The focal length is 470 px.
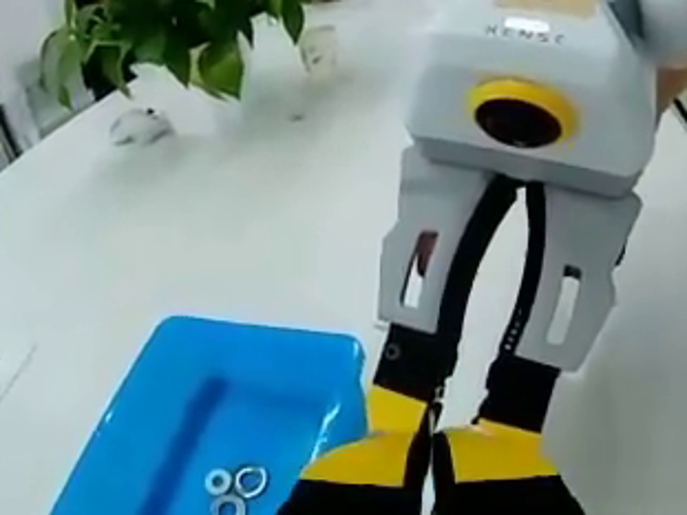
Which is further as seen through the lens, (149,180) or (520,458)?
(149,180)

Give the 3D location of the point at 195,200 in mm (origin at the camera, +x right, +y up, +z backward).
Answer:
(-159, 58, -479)

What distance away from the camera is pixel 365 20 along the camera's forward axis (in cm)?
110.6

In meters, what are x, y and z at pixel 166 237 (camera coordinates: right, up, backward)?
(-0.172, 0.017, -0.431)

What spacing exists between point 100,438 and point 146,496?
0.147 feet

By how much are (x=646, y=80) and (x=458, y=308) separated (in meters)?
0.095

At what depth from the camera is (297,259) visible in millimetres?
362

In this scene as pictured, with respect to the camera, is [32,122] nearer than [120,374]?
No

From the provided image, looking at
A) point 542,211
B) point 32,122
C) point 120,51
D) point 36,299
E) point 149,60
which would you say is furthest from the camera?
point 32,122

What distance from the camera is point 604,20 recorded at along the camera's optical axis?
0.087 metres

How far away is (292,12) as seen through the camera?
54.5 centimetres

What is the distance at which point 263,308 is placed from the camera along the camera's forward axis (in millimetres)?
326

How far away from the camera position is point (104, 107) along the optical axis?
969mm

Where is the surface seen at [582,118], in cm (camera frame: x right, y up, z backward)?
(5.7, 3.4, -9.9)

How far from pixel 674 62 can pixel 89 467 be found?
282 mm

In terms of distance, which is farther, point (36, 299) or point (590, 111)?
point (36, 299)

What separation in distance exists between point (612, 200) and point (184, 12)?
50.3cm

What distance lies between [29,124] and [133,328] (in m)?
2.241

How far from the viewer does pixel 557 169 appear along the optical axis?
13.1 centimetres

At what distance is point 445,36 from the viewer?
0.100 metres

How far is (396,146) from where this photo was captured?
482 mm

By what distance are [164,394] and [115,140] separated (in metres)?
0.586

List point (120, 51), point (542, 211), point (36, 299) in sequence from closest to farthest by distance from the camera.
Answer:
point (542, 211) < point (36, 299) < point (120, 51)
